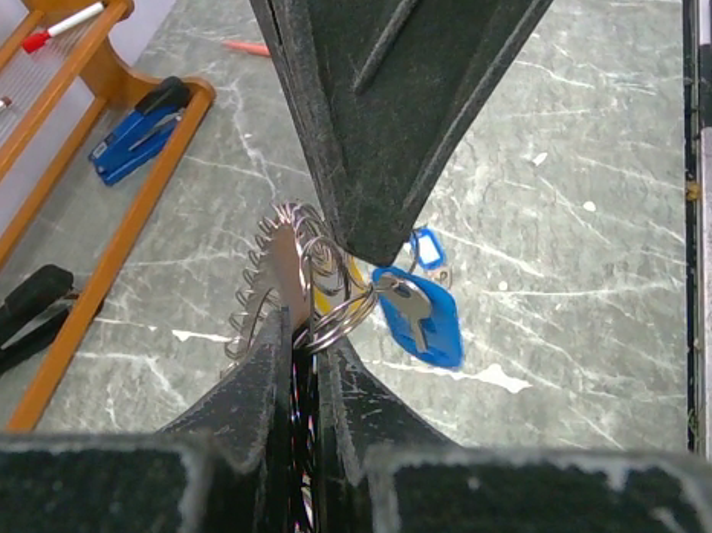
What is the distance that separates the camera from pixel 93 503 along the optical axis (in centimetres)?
3.2

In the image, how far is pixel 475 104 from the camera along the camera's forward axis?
11.7cm

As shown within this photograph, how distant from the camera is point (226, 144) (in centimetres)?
70.4

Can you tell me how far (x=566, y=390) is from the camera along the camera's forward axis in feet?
1.472

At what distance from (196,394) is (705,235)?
44.2 cm

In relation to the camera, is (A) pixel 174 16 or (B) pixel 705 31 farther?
(A) pixel 174 16

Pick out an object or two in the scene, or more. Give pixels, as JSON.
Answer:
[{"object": "blue-tagged key", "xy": [417, 318]}]

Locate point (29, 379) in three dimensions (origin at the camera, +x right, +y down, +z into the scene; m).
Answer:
(-0.327, 0.114, 0.578)

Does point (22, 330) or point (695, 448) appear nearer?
point (695, 448)

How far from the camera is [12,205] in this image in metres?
0.708

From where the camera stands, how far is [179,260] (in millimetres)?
620

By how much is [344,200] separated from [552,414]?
0.374 meters

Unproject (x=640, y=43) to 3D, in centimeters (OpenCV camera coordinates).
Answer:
(29.0, -22.8, 62.4)

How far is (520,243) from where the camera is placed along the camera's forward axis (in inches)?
20.75

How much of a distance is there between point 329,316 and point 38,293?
1.699 feet

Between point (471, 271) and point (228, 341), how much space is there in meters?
0.226

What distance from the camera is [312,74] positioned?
0.109 m

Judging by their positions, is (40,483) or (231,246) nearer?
(40,483)
